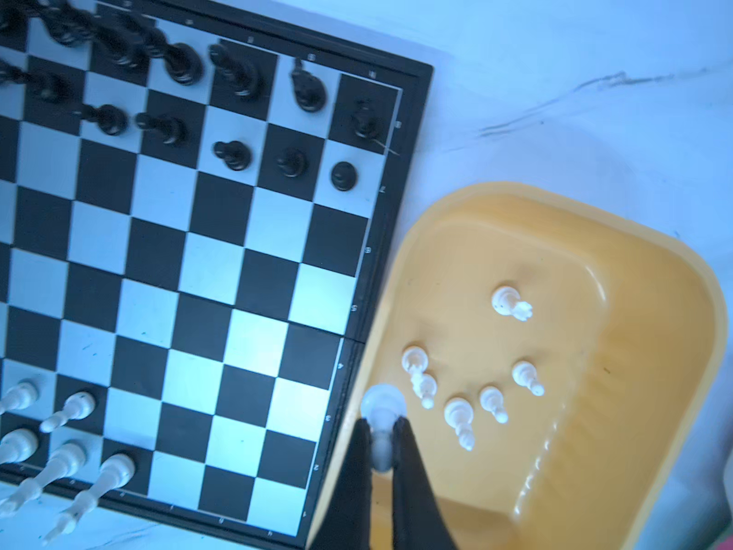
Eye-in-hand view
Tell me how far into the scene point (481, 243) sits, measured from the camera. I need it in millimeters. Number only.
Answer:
200
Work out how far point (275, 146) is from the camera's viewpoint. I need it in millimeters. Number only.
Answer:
181
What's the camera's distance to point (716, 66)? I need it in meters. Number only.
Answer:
0.175
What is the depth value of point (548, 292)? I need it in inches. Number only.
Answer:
8.0
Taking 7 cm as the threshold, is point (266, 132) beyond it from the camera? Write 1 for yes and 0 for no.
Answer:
1
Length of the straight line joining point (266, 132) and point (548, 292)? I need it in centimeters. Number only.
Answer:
20.3
